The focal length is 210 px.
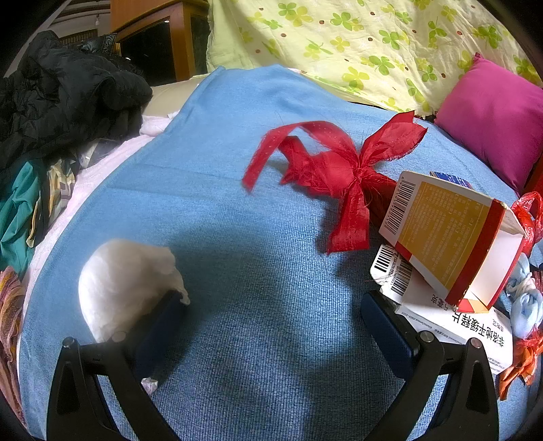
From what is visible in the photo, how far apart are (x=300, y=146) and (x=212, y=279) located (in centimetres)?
12.8

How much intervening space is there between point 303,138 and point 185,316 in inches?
9.46

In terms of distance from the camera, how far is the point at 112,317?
0.067 metres

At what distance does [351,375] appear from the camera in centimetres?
7.9

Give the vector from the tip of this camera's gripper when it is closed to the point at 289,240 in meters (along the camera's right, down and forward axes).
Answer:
(0.013, -0.030, 0.007)

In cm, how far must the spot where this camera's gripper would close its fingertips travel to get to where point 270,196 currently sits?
7.4

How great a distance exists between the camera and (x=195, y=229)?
0.145 meters

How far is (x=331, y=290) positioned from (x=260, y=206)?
0.084 m

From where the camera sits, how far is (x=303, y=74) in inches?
17.92

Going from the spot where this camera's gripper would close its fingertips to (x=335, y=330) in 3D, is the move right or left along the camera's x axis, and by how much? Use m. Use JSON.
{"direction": "right", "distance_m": 0.034}

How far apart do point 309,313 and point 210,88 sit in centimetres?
49.0

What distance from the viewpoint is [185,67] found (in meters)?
0.556

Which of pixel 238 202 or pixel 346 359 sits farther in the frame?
pixel 238 202

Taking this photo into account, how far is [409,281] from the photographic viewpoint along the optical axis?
93 millimetres

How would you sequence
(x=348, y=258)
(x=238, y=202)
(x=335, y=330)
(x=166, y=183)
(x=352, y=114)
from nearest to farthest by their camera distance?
(x=335, y=330)
(x=348, y=258)
(x=238, y=202)
(x=166, y=183)
(x=352, y=114)

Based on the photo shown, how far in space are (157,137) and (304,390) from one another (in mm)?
395

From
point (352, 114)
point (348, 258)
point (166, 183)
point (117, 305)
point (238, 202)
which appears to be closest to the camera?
point (117, 305)

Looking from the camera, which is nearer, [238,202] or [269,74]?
[238,202]

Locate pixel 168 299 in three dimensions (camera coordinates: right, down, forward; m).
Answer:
(-0.049, 0.032, 0.088)

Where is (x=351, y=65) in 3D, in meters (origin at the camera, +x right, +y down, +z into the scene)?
(0.289, -0.593, 0.520)

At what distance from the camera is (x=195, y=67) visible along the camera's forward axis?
597 mm

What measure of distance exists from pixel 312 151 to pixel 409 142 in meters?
0.111

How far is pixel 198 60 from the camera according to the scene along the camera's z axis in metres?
0.595

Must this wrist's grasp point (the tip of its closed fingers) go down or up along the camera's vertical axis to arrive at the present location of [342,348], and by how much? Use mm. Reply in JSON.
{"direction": "down", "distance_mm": 24}

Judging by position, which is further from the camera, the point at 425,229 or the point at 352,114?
the point at 352,114

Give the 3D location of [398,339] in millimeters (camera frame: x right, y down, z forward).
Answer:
(51, 43, 64)

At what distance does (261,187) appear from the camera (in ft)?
0.580
